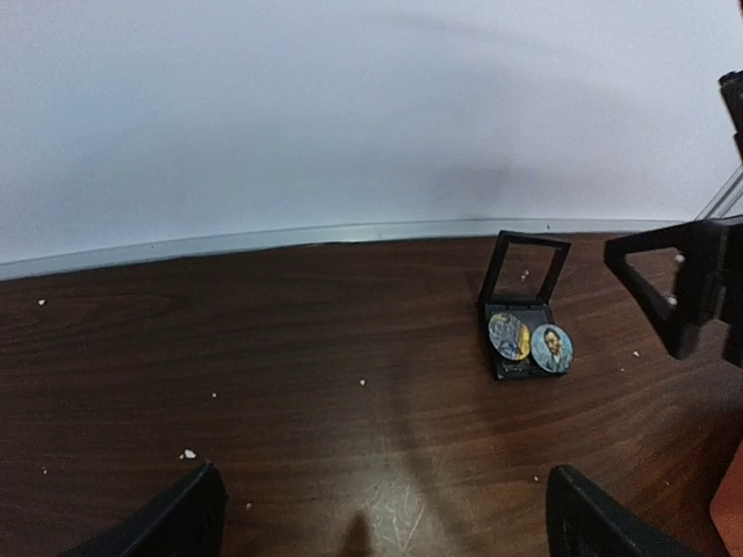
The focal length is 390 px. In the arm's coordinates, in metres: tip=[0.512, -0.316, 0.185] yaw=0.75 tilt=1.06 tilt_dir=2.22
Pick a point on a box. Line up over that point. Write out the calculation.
Box: pixel (504, 369)
Going straight down, the gripper lands at: (341, 519)
Offset right in the image ≈ 0.125 m
Offset up in the image ≈ 0.115 m
Image right, in the arm's axes = (cos(yaw), sin(yaw)) = (cos(0.75), sin(0.75)) = (0.732, 0.682)
Image up, in the arm's axes = (-sin(yaw), cos(yaw)) = (-0.682, 0.732)
Move = offset right * image right + offset up * image up = 0.125 * (0.732, 0.682) + 0.115 * (-0.682, 0.732) = (0.013, 0.169) m
New position = tip + move = (0.512, -0.316) + (0.013, 0.169) = (0.525, -0.147) m
Distance to move = sqrt(0.013^2 + 0.169^2) = 0.169 m
Lined up before moving (within 0.02 m)? 0.169 >= 0.02, so no
